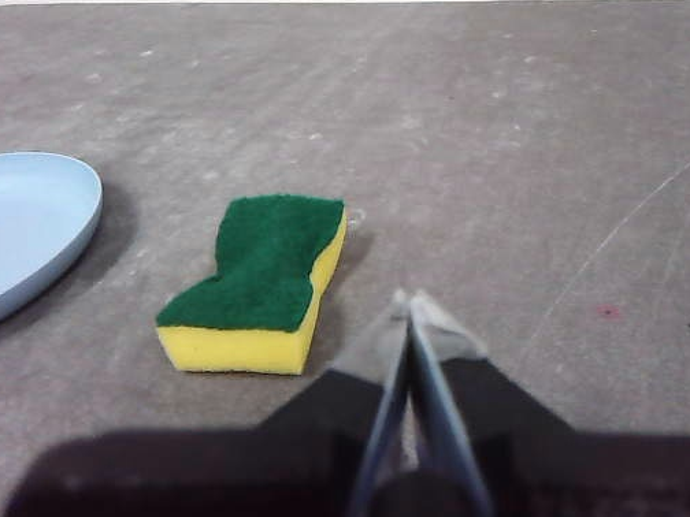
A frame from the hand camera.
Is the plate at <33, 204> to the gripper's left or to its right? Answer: Left.
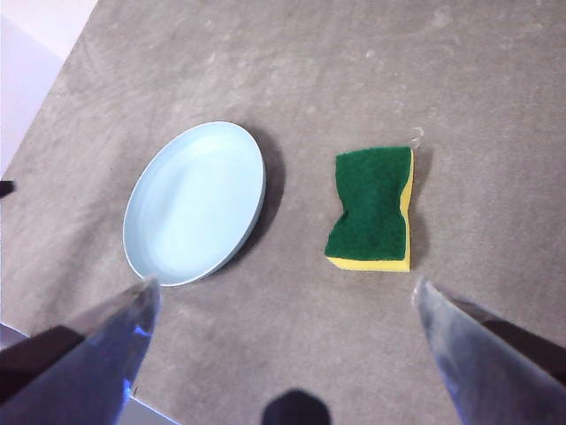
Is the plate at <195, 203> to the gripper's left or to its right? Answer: Left.
